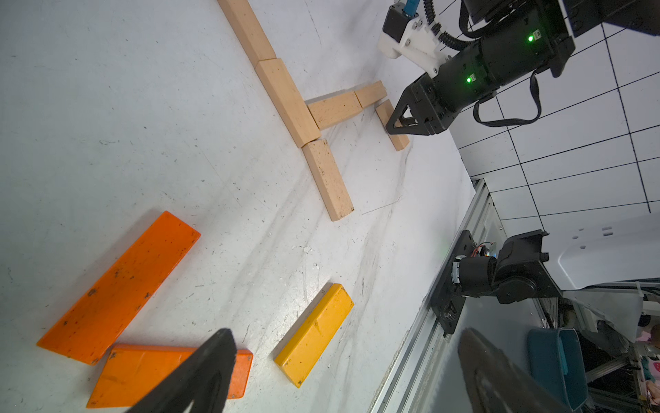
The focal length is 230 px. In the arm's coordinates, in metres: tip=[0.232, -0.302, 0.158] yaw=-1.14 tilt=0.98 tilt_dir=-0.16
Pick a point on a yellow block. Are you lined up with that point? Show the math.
Yellow block: pixel (301, 353)
Going straight down, the gripper lands at: (238, 308)
Gap right in the image ≈ 0.055 m
Gap up in the image ≈ -0.038 m
Image right, in the arm's axes = (cos(yaw), sin(yaw)) = (cos(-1.14), sin(-1.14)) = (0.418, -0.909)
Image up, in the arm's axes = (-sin(yaw), cos(yaw)) = (0.909, 0.418)
Move = gap right × image right + gap up × image up = 0.055 × (0.418, -0.909) + (-0.038) × (0.909, 0.418) = (-0.012, -0.066) m
Goal = tip + move = (0.232, -0.302) + (-0.012, -0.066) = (0.220, -0.368) m
Length of the move = √((-0.012)² + (-0.066)²) = 0.067 m
Lined up (within 0.02 m)? 0.067 ≥ 0.02, so no
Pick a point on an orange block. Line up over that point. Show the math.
Orange block: pixel (86, 331)
Going straight down, the gripper lands at: (238, 308)
Gap right in the image ≈ -0.087 m
Gap up in the image ≈ -0.005 m
Image right, in the arm's axes = (cos(yaw), sin(yaw)) = (cos(-1.14), sin(-1.14)) = (0.418, -0.909)
Image up, in the arm's axes = (-sin(yaw), cos(yaw)) = (0.909, 0.418)
Move = gap right × image right + gap up × image up = -0.087 × (0.418, -0.909) + (-0.005) × (0.909, 0.418) = (-0.041, 0.077) m
Goal = tip + move = (0.232, -0.302) + (-0.041, 0.077) = (0.191, -0.225) m
Length of the move = √((-0.041)² + 0.077²) = 0.087 m
Lined up to begin with (within 0.02 m)? 0.087 ≥ 0.02, so no
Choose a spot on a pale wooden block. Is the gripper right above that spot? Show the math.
Pale wooden block: pixel (317, 152)
Going straight down, the gripper lands at: (238, 308)
Gap right in the image ≈ 0.063 m
Gap up in the image ≈ 0.152 m
Image right, in the arm's axes = (cos(yaw), sin(yaw)) = (cos(-1.14), sin(-1.14)) = (0.418, -0.909)
Image up, in the arm's axes = (-sin(yaw), cos(yaw)) = (0.909, 0.418)
Move = gap right × image right + gap up × image up = 0.063 × (0.418, -0.909) + 0.152 × (0.909, 0.418) = (0.165, 0.006) m
Goal = tip + move = (0.232, -0.302) + (0.165, 0.006) = (0.397, -0.296) m
Length of the move = √(0.165² + 0.006²) = 0.165 m
Lined up (within 0.02 m)? 0.165 ≥ 0.02, so no
